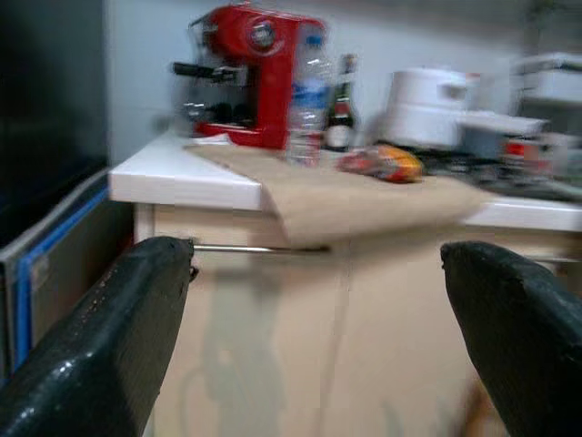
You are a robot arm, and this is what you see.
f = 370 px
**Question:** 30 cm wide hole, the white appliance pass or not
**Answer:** yes

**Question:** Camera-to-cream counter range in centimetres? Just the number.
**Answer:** 49.6

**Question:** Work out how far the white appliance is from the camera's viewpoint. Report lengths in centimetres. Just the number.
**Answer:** 87.5

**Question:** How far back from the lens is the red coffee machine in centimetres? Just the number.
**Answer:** 80.6

